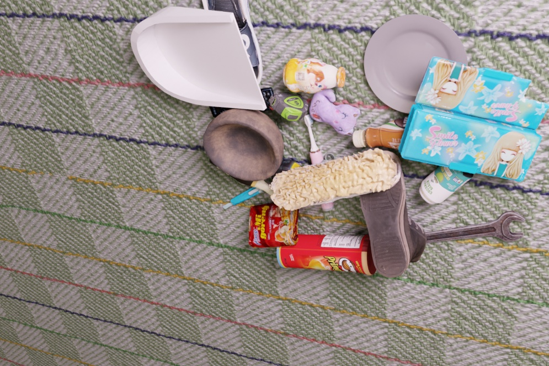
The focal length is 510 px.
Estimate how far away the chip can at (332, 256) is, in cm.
112.2
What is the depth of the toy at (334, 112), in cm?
95.6
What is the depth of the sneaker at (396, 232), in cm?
100.9
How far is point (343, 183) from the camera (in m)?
0.947
